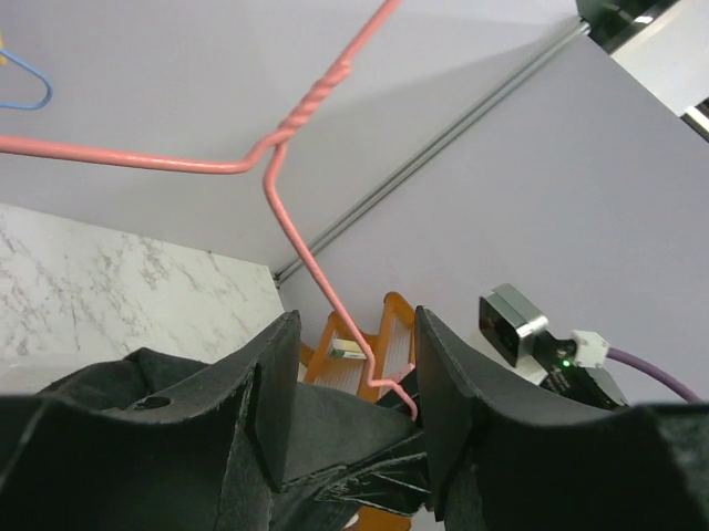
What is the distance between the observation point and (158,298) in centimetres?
84.2

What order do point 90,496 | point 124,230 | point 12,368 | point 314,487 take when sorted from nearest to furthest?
point 90,496, point 314,487, point 12,368, point 124,230

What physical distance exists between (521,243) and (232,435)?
89.4cm

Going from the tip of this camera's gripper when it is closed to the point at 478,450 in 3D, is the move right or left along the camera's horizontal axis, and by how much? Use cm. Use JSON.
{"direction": "right", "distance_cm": 2.1}

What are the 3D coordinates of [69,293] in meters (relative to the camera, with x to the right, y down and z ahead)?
(-0.480, 0.043, 0.706)

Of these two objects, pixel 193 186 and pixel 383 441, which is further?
pixel 193 186

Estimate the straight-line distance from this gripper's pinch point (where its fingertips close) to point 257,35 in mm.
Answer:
647

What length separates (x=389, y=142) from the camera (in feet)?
3.202

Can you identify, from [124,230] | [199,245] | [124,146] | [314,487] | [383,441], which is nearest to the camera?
[314,487]

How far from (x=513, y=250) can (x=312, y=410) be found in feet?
2.502

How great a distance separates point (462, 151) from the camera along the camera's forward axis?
99.8 centimetres

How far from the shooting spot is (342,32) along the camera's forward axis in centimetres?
70.6

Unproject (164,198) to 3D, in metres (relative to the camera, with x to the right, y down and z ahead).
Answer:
(-0.386, -0.135, 0.848)

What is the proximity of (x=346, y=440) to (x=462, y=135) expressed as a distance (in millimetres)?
900

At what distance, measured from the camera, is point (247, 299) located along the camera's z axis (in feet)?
3.433

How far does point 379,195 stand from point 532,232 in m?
0.383

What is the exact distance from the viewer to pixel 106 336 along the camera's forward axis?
71.0cm

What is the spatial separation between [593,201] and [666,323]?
0.831ft

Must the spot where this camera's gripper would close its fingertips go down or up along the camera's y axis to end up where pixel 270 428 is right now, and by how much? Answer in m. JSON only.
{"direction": "down", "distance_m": 0.020}

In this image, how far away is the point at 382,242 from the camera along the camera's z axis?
3.549 feet

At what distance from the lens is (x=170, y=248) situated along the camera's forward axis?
3.103 feet

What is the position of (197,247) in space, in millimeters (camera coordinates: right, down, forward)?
(-382, -47, 1011)

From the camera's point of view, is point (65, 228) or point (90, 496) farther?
point (65, 228)

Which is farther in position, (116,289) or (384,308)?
(384,308)

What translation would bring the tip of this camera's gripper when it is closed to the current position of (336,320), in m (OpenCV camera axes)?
(-0.054, 0.100, 0.824)

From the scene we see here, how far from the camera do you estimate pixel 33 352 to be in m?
0.612

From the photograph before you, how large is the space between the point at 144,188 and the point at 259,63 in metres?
0.323
